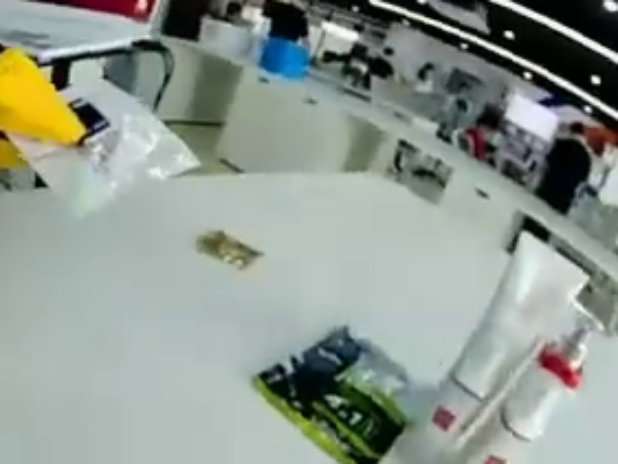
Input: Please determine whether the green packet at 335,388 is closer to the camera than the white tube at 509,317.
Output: No.
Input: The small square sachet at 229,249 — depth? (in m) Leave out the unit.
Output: 0.520
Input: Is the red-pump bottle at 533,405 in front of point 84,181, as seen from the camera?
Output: No.
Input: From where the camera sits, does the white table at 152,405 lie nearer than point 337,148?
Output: Yes.
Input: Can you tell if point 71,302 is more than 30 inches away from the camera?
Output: No.
